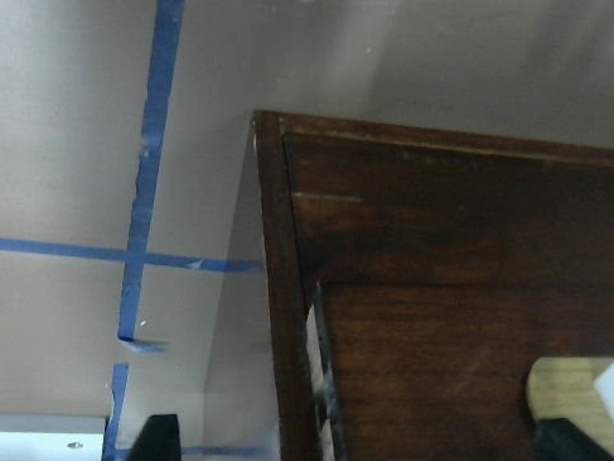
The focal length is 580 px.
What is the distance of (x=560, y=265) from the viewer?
0.219 m

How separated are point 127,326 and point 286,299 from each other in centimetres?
21.4

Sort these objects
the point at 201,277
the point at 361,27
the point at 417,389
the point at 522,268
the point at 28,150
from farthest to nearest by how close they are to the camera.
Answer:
the point at 201,277 → the point at 28,150 → the point at 361,27 → the point at 522,268 → the point at 417,389

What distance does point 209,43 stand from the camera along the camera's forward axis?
23.7cm

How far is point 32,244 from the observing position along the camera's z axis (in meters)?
0.306

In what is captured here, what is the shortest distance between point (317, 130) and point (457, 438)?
13.7 centimetres

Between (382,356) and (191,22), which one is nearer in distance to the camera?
(382,356)

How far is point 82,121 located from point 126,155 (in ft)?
0.083

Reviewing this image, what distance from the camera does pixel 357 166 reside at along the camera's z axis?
23.7 cm

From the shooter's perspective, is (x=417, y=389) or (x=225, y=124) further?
(x=225, y=124)

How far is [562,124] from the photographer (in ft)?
0.942

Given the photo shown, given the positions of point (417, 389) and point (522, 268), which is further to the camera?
point (522, 268)

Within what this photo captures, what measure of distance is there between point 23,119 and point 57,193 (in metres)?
0.044

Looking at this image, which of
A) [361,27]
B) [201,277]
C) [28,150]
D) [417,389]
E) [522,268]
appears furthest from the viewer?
[201,277]

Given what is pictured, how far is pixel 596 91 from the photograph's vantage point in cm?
27.5

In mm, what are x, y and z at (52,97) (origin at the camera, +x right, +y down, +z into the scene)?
(-108, -56, 247)

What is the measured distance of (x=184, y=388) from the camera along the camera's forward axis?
425mm

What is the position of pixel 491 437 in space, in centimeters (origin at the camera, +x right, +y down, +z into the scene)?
(5.2, 5.8, 16.6)

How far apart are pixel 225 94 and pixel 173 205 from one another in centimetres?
7.1

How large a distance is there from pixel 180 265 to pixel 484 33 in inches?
7.82

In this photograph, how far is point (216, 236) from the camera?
1.042 feet

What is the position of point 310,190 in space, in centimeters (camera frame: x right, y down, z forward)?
(0.1, -1.5, 22.1)

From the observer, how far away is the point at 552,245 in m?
0.227
